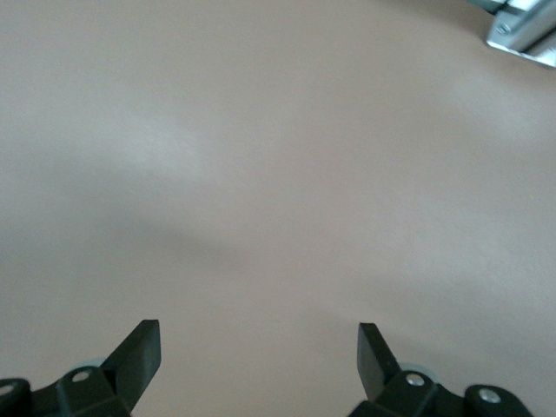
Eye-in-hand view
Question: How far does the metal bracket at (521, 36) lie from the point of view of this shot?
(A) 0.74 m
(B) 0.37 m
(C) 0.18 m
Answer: B

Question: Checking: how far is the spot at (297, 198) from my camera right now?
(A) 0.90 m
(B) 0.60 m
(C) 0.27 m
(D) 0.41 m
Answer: D

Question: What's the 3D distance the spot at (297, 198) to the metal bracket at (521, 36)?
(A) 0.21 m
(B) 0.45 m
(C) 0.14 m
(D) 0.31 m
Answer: D

